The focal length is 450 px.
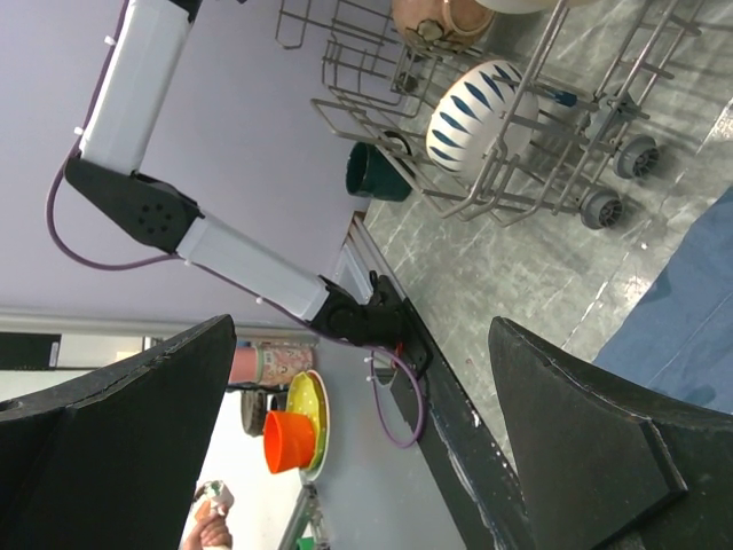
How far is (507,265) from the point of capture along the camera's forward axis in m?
0.500

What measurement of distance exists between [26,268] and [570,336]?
0.831 meters

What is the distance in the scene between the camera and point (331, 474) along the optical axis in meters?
0.872

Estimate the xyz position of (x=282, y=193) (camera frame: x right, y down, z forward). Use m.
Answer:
(-0.170, -0.146, 0.827)

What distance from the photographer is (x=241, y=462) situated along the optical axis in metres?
2.304

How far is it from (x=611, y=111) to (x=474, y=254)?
0.866 feet

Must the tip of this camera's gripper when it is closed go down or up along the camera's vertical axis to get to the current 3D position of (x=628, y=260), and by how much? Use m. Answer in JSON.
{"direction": "up", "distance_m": 0.028}

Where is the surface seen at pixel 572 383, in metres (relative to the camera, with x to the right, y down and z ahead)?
(0.039, 0.022, 0.088)

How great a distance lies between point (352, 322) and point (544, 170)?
31.7cm

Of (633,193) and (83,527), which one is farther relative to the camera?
(633,193)

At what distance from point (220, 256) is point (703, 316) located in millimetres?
476

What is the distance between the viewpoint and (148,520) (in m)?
0.096

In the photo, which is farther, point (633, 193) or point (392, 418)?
point (392, 418)

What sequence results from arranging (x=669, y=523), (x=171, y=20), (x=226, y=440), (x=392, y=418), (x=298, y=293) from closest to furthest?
(x=669, y=523), (x=171, y=20), (x=298, y=293), (x=392, y=418), (x=226, y=440)

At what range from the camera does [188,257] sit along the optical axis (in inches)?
20.47

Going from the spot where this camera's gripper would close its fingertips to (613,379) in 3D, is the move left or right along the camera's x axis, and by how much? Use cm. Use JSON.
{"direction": "right", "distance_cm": 5.4}

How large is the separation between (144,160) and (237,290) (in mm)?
297

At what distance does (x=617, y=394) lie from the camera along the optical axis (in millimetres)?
82

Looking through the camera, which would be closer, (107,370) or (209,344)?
(107,370)

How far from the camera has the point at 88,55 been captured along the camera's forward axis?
2.010ft

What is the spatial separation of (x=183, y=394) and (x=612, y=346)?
1.177 feet

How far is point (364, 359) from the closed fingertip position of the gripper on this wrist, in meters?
0.656

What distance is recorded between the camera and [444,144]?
401mm

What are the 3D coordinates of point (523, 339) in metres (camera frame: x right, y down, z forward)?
(0.039, 0.018, 0.117)

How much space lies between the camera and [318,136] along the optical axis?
0.788m

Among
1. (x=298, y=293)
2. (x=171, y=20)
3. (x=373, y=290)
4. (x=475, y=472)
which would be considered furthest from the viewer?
(x=373, y=290)

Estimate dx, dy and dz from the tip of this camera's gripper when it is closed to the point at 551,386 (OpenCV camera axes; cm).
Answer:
(4.3, 0.6, -5.3)
